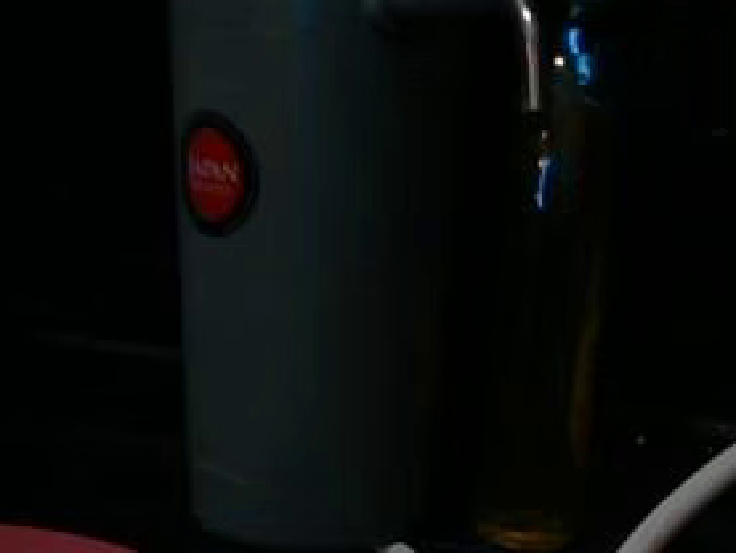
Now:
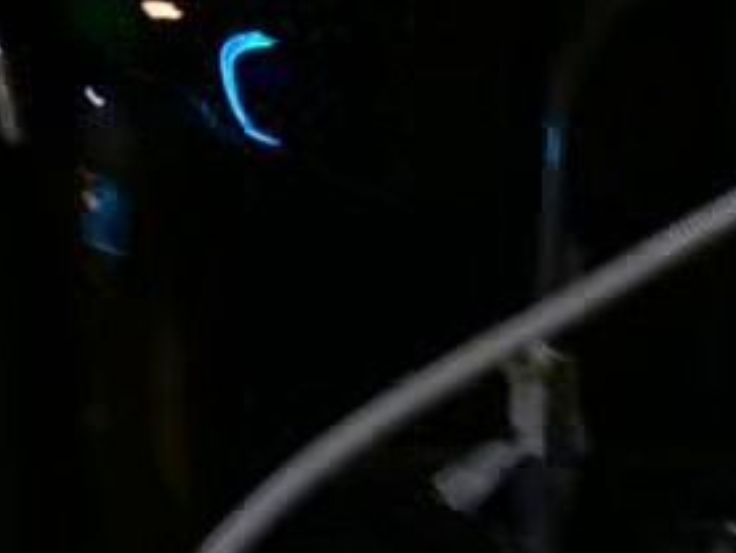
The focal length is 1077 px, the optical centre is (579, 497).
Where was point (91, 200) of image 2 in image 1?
[544, 161]
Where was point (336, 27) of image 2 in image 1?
out of view
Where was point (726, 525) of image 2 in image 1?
out of view
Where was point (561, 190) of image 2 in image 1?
out of view
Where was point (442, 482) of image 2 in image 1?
out of view
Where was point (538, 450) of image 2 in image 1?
out of view
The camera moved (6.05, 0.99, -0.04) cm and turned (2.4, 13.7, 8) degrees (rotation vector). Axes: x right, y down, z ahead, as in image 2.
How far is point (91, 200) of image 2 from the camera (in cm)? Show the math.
Match in image 1: (544, 161)
Lens distortion: small
Corrected for the turn = (544, 161) rotated by (-2.4, -13.7, -8) degrees = (236, 224)
Parallax in x = 236 - 91 = 145 px
Pixels from centre = 236 - 579 = -343 px
Depth = (focal length * move right - pixels from centre * move ahead) / parallax = (1077 * 6.05 - (-343) * (-0.04)) / 145 = (6515.85 - 13.72) / 145 = 6502.13 / 145 = 44.8 cm
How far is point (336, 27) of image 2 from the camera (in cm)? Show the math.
Match in image 1: out of view, so can't triangulate
Estimated depth ≈ 51.5 cm
